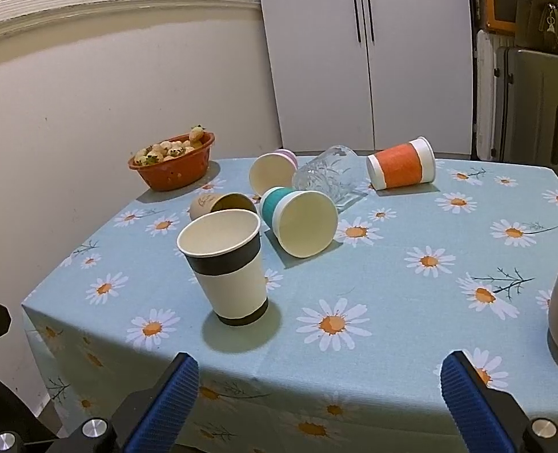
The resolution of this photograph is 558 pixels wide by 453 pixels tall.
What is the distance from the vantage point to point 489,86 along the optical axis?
1.214 metres

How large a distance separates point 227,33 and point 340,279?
140.1 centimetres

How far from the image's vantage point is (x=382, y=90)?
5.128 ft

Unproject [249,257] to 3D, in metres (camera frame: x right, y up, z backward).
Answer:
(-0.024, -0.025, -0.287)

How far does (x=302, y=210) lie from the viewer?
377mm

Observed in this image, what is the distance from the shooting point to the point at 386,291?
1.060 ft

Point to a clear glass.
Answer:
(330, 171)

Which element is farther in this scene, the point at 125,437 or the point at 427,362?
the point at 427,362

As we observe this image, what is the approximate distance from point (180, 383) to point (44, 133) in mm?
854

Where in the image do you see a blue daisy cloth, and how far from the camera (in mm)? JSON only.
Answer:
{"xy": [408, 298], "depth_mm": 307}

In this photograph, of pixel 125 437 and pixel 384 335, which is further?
pixel 384 335

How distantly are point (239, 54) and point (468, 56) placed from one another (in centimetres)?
105.0

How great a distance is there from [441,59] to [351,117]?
0.549 metres

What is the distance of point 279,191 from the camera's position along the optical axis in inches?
16.49

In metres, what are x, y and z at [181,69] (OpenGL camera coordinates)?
(-0.359, 0.570, -1.149)

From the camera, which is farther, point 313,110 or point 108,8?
point 313,110

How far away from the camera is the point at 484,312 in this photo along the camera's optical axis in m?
0.270

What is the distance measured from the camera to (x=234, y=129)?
1.522 meters

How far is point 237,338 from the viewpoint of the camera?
306 mm
